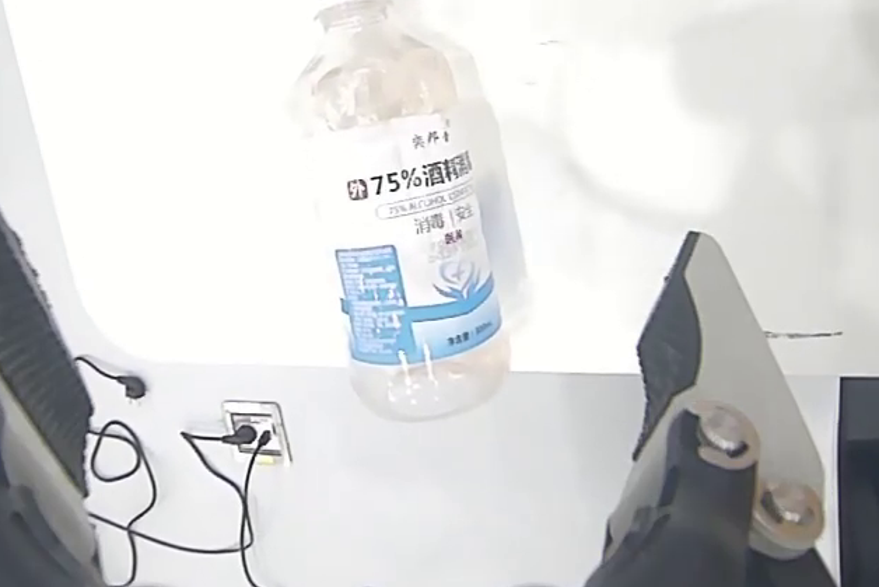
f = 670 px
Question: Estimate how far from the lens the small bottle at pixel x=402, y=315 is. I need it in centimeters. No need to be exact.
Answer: 25

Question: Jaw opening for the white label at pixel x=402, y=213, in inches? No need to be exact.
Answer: 2

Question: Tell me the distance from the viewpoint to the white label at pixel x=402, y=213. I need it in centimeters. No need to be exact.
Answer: 25

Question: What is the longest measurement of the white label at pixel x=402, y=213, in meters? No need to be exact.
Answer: 0.09

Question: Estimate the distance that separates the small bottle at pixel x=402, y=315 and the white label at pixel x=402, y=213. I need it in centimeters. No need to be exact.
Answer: 4

